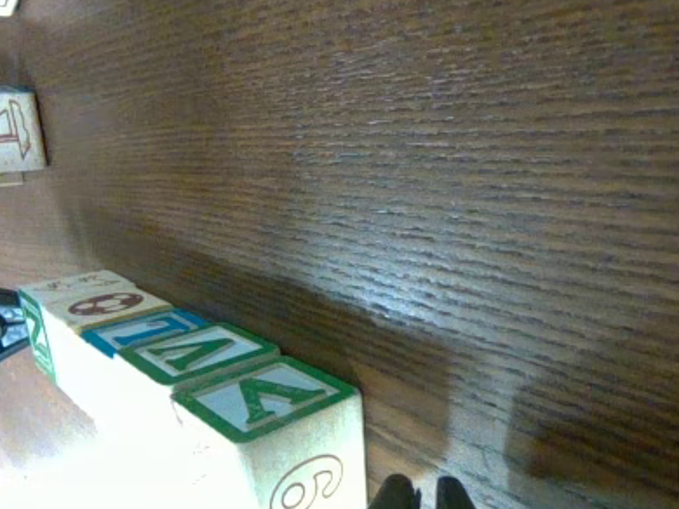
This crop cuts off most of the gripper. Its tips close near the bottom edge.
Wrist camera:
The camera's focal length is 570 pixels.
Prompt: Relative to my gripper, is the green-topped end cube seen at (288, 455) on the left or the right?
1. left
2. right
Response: 1

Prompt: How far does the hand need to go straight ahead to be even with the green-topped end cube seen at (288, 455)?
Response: 0.013m

